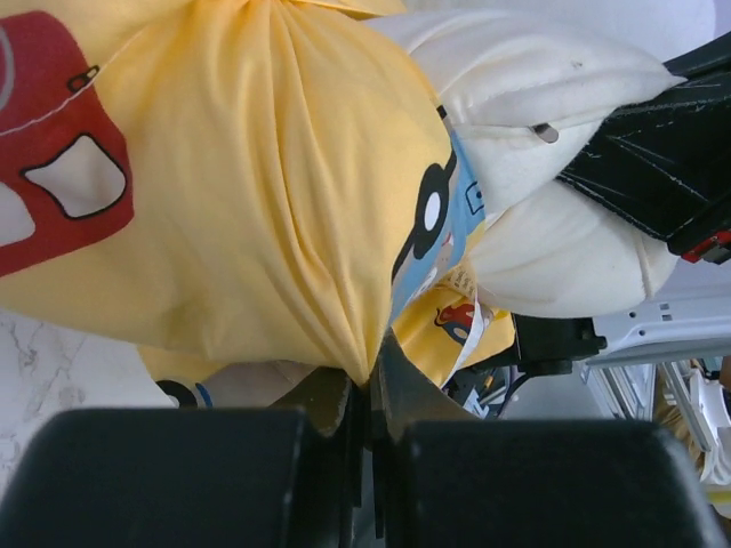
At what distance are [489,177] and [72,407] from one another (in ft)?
0.84

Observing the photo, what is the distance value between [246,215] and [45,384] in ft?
0.75

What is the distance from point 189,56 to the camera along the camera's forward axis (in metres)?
0.09

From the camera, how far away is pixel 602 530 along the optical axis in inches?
1.12

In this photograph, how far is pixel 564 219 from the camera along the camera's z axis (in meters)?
0.20

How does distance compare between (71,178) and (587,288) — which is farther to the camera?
(587,288)

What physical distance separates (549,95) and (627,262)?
0.10 metres

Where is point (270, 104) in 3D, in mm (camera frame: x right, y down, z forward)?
(-20, -35, 90)

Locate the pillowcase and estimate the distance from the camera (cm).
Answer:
(252,194), 8.7 cm

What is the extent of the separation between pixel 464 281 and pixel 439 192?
0.323 ft

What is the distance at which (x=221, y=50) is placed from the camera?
0.09 meters

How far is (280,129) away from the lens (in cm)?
9.0

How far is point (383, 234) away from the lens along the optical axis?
0.304ft

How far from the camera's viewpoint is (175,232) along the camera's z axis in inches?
3.68

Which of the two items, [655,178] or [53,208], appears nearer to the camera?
[53,208]

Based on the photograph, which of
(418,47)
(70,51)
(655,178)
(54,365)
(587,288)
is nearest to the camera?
(70,51)

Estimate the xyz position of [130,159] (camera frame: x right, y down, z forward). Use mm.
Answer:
(-50, -24, 92)

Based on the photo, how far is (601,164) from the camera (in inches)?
7.32
